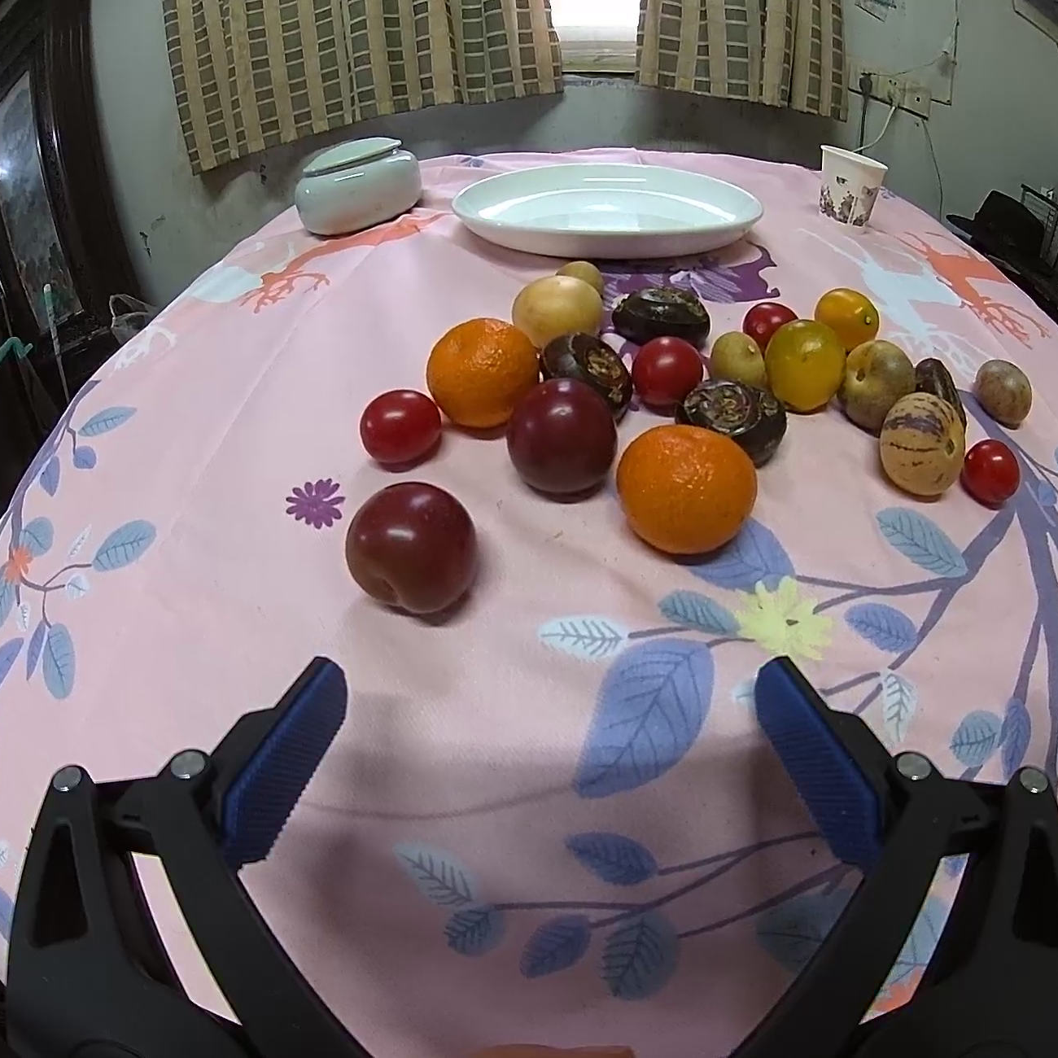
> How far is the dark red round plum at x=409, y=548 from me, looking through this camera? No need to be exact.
13 centimeters.
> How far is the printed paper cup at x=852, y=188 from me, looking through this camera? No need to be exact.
34 centimeters.
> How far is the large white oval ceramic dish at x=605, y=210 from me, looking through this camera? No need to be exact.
39 centimeters.
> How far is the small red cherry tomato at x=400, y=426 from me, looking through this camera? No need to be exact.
18 centimeters.
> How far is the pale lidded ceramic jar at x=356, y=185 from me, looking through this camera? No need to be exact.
38 centimeters.
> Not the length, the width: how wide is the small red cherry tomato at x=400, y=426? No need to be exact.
3 centimeters.
